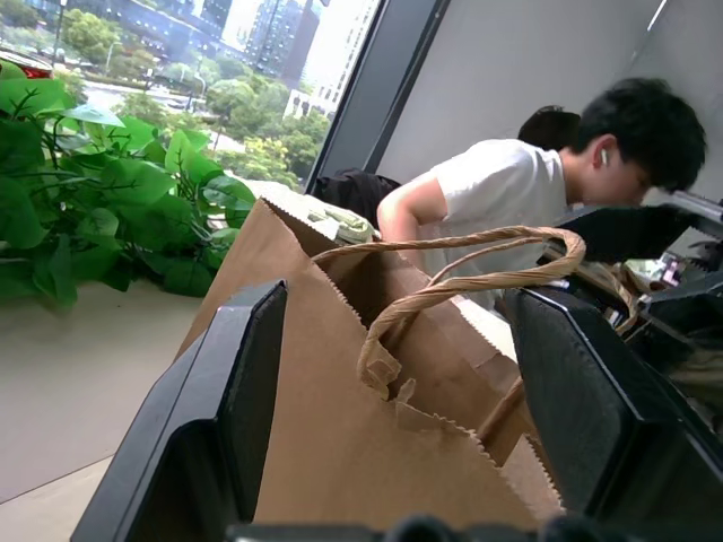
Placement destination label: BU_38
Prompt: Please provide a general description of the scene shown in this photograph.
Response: A brown bag with twisted handles stands between two black gripper jaws in an indoor space. Behind it, a person in a white shirt leans over some dark equipment, and green leafy foliage lies on a pale surface to the left. A large window looks out on trees and tall buildings.

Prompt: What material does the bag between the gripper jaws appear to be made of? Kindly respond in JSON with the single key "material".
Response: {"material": "paper"}

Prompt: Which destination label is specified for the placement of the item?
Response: The label is BU_38.

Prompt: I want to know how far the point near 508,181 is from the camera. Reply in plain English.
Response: I'd estimate 34.5 inches.

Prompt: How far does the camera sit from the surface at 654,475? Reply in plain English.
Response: Depth: 2.4 inches.

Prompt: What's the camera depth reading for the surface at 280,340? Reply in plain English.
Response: Around 3.9 inches.

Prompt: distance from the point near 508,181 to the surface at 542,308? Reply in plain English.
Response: The distance is about 33.6 inches.

